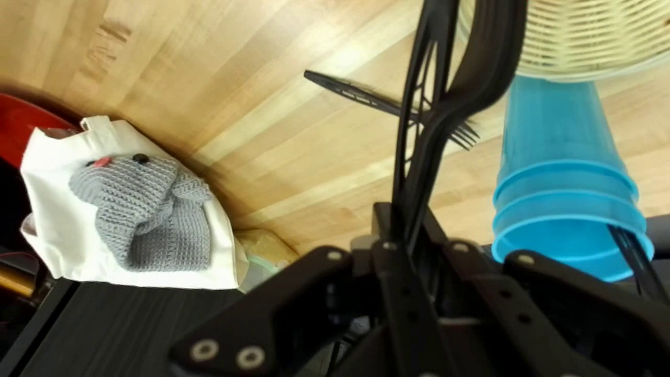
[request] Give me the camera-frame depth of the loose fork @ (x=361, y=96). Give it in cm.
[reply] 35.1 centimeters.
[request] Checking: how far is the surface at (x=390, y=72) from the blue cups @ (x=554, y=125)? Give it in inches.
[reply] 5.7 inches.
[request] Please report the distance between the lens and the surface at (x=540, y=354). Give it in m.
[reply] 0.074 meters.
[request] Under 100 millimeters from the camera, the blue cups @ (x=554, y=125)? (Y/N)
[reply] N.
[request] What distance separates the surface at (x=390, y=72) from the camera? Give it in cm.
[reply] 33.0 centimeters.
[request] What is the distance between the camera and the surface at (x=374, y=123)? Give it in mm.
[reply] 385 millimeters.
